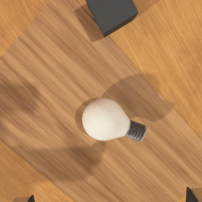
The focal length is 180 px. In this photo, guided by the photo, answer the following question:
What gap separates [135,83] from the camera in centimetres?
26.5

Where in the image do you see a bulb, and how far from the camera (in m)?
(110, 122), 0.220 m

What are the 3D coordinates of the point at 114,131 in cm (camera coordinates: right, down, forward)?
(1.7, 3.9, 22.5)

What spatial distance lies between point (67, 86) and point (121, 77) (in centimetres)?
8.2

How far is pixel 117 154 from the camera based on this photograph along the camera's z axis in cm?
29.2

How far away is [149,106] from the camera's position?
0.272 metres

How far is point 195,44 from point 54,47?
0.201 m

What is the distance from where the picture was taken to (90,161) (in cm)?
29.7

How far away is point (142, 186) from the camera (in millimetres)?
305

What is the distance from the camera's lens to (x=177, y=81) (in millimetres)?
264

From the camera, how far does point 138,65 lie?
0.852 ft

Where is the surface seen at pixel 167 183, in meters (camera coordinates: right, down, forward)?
(0.114, 0.143, 0.304)

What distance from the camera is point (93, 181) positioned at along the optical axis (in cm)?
30.5

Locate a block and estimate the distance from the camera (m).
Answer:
(111,14), 0.202 m

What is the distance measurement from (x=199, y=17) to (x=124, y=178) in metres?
0.273
